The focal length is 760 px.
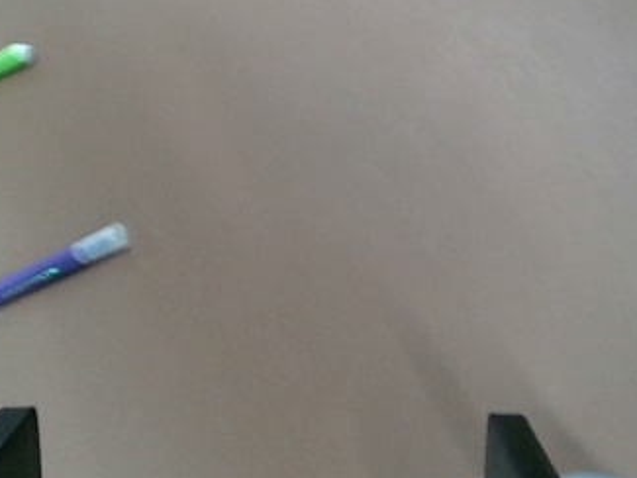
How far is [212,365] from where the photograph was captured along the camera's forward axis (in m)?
0.437

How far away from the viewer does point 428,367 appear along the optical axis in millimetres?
374

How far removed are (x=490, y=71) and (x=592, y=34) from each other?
53 mm

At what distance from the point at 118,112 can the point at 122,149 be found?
30 mm

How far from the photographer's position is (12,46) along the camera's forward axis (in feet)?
1.920

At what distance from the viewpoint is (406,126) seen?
40.5 centimetres

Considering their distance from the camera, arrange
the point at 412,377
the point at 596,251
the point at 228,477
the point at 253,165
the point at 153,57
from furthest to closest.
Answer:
the point at 153,57 > the point at 253,165 > the point at 228,477 > the point at 412,377 > the point at 596,251

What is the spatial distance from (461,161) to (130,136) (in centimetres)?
23.5

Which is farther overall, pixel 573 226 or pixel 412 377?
pixel 412 377

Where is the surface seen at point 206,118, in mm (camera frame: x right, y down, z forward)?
(-71, -77, 476)

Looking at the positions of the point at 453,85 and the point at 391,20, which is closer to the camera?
the point at 453,85

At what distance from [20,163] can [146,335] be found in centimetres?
18.7

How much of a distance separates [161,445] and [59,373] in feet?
0.316

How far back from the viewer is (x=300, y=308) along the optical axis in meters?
0.416

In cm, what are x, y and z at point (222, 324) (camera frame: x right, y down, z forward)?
(-5.4, 4.7, 43.9)

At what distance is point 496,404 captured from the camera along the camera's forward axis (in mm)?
355

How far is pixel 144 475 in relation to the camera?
1.459 ft

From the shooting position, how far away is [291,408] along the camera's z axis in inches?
16.00

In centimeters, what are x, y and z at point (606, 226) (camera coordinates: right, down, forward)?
(13.1, -0.6, 34.4)

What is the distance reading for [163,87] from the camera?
1.643 feet

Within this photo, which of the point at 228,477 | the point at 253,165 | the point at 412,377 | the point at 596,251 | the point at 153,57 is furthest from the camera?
the point at 153,57

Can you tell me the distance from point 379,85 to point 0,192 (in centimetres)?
30.9

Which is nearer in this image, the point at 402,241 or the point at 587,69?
the point at 587,69
